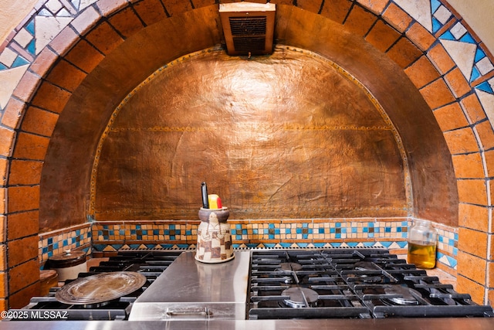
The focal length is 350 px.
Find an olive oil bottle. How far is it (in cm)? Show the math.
Location: (422, 244)
Edge pixels: (421, 219), (424, 268)
Size in the image = √((424 - 421)² + (268 - 219)²) = 49 px
Physical size ≈ 19.8 cm
Distance from the camera = focal length × physical size / size in the image = 350 × 19.8 / 49 = 141.4 cm
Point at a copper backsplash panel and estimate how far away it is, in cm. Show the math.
Location: (250, 142)
Edge pixels: (99, 144), (398, 142)
Size in the image = √((398 - 99)² + (144 - 142)²) = 299 px
Physical size ≈ 131.2 cm
Distance from the camera = focal length × physical size / size in the image = 350 × 131.2 / 299 = 153.6 cm
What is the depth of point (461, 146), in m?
1.03
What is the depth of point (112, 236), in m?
1.56
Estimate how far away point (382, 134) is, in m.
1.55
